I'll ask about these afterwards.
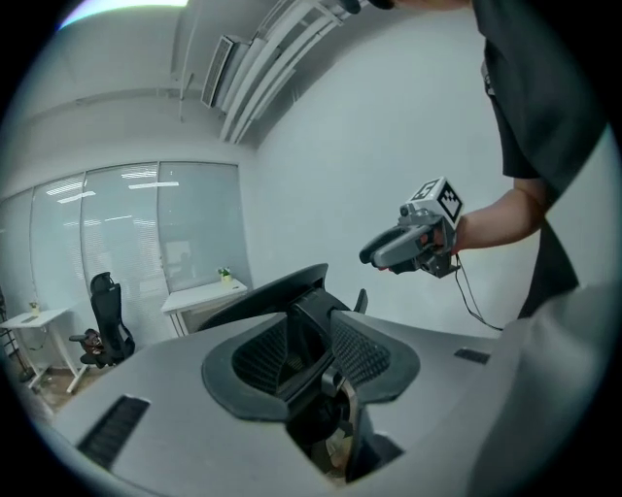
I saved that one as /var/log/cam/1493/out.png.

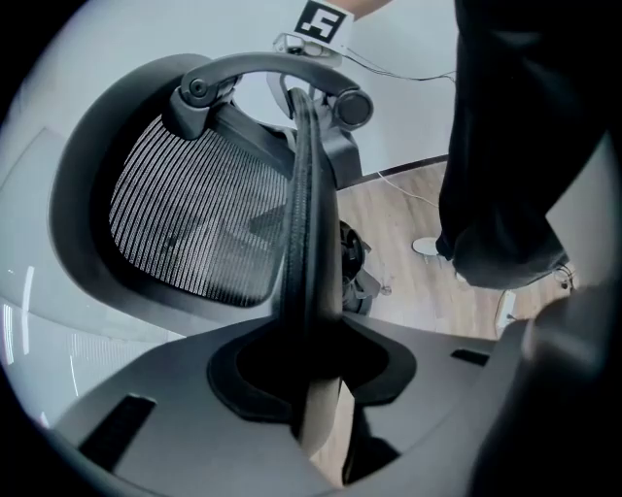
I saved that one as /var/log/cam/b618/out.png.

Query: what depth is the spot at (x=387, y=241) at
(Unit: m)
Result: About 1.01 metres.
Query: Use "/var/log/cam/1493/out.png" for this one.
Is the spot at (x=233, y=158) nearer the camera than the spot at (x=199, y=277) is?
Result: No.
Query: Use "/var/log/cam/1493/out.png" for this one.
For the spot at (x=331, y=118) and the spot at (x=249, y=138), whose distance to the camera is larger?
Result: My answer is the spot at (x=249, y=138).
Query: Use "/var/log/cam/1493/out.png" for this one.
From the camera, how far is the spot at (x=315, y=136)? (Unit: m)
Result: 1.13 metres.
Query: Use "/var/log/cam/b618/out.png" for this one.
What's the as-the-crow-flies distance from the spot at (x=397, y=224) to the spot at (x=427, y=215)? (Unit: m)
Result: Around 0.24 metres.
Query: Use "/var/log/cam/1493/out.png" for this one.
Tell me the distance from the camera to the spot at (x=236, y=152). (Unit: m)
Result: Approximately 1.81 metres.
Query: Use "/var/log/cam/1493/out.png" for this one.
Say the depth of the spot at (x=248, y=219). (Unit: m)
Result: The depth is 1.96 metres.
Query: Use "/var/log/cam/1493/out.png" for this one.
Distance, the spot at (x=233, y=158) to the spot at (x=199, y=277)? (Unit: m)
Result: Looks like 1.70 metres.
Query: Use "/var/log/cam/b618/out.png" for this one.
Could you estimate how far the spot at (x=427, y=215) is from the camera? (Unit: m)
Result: Roughly 0.91 metres.
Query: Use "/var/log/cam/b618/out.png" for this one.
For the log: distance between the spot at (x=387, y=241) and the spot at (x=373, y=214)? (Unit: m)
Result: Just about 0.26 metres.
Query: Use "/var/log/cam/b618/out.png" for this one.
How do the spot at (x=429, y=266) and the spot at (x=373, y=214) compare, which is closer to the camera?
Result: The spot at (x=429, y=266), by the look of it.
